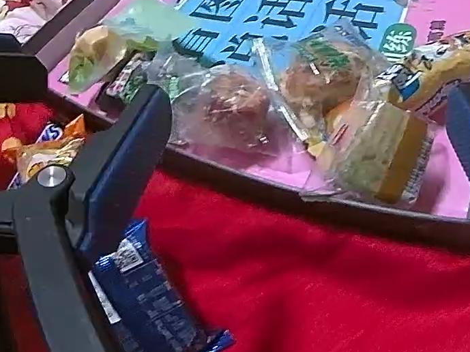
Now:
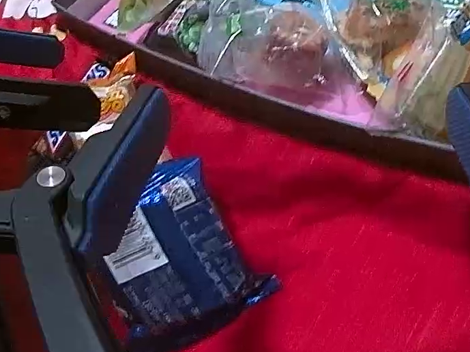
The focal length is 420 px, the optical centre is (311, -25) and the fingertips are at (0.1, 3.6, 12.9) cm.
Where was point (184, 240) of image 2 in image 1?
[134, 299]
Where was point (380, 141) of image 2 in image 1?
[316, 205]
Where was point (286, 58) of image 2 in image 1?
[226, 120]
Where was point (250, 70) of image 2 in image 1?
[192, 132]
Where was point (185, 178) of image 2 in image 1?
[131, 240]
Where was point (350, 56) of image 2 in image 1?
[290, 116]
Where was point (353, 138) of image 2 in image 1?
[293, 201]
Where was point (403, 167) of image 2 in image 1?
[345, 228]
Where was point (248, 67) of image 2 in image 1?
[191, 129]
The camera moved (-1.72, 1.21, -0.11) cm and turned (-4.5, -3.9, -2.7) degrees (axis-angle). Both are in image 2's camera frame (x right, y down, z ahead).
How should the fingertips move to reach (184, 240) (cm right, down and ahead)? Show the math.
Same point in image 1: (134, 299)
Lens distortion: too large to triangulate
Depth by eye ≈ 12.5 cm
Right of the camera ≈ -4.6 cm
Down from the camera ≈ 9.6 cm
Offset = (right, down, depth) - fingertips = (-4.6, 9.6, 12.5) - (0.1, 3.6, 12.9) = (-4.7, 6.0, -0.4) cm
If I closed now, would that point be between the fingertips? no
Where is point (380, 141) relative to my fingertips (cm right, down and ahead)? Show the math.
Same point in image 1: (316, 205)
Lens distortion: too large to triangulate
Depth by eye ≈ 14.7 cm
Right of the camera ≈ 2.6 cm
Down from the camera ≈ 6.2 cm
Offset = (right, down, depth) - fingertips = (2.6, 6.2, 14.7) - (0.1, 3.6, 12.9) = (2.5, 2.6, 1.8) cm
If I closed now, would that point be between the fingertips? no
